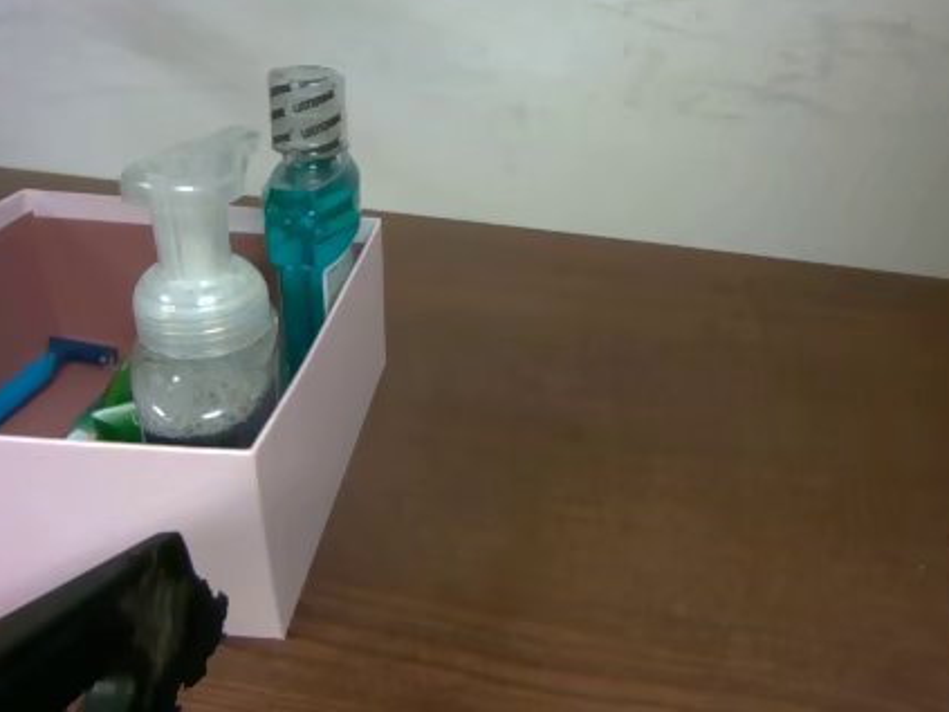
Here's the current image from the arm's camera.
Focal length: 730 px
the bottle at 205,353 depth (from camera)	23.3 centimeters
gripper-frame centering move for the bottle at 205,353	left by 11.0 centimeters, then down by 4.0 centimeters
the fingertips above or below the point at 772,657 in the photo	above
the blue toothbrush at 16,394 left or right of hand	left
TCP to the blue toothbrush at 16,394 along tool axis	23.9 centimeters
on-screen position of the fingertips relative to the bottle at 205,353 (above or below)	below
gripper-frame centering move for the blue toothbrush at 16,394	left by 26.8 centimeters, then down by 12.0 centimeters
